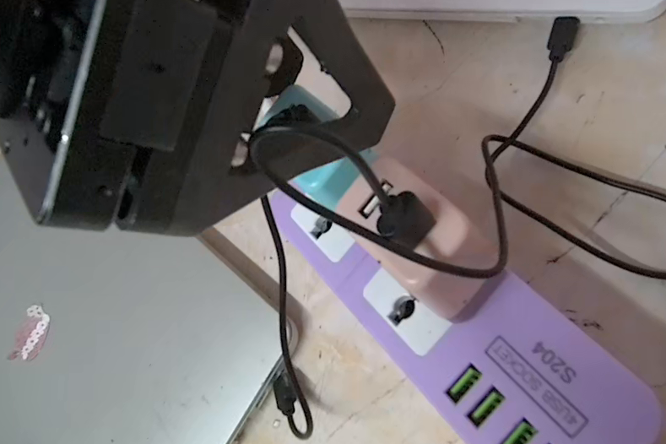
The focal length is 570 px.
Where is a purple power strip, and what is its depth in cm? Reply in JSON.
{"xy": [591, 409], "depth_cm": 16.4}
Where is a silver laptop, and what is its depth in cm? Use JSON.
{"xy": [84, 353], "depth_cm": 31.5}
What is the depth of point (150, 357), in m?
0.287
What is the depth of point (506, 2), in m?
0.240
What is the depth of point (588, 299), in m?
0.201
